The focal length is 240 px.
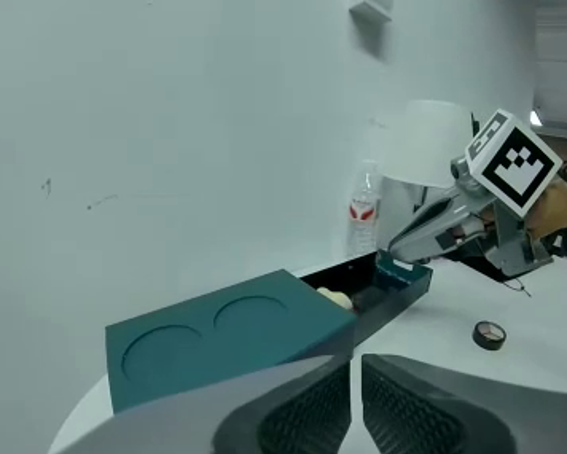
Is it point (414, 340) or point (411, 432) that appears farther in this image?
point (414, 340)

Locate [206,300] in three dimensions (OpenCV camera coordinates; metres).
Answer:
(-0.096, 0.087, 0.292)

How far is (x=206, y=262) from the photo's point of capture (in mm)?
407

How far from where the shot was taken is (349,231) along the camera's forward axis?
50.7cm

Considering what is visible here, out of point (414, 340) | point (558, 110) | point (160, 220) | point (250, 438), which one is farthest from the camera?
point (558, 110)

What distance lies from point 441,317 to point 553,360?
190mm

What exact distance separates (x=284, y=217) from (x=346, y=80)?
0.983 feet

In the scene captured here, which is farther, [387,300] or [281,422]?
[387,300]

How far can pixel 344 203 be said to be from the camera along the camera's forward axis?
1.679 feet

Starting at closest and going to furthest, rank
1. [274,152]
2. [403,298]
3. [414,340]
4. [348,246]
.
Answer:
[414,340] → [403,298] → [274,152] → [348,246]

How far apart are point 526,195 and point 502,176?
0.094ft

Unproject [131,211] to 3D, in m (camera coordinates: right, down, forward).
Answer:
(-0.218, -0.024, 0.338)

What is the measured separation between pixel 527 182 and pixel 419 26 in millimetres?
615

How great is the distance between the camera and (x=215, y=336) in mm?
233

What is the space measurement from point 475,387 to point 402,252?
0.643 feet

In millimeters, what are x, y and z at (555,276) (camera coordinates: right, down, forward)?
(690, 124, 359)

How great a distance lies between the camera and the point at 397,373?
0.072 meters

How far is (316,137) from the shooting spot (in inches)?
17.31

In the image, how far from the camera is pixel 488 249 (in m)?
0.189

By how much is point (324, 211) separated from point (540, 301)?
1.650ft

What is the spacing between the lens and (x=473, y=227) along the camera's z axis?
182mm

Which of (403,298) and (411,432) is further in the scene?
(403,298)

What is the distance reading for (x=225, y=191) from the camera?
396 mm
